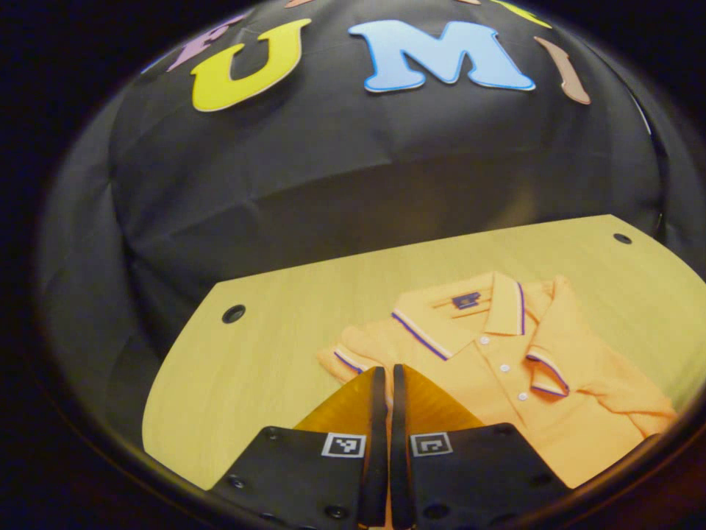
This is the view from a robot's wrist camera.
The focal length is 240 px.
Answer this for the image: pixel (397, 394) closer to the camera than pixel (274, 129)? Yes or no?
yes
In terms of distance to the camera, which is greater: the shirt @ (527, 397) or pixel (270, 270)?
pixel (270, 270)
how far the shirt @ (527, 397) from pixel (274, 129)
approximately 25.7 inches
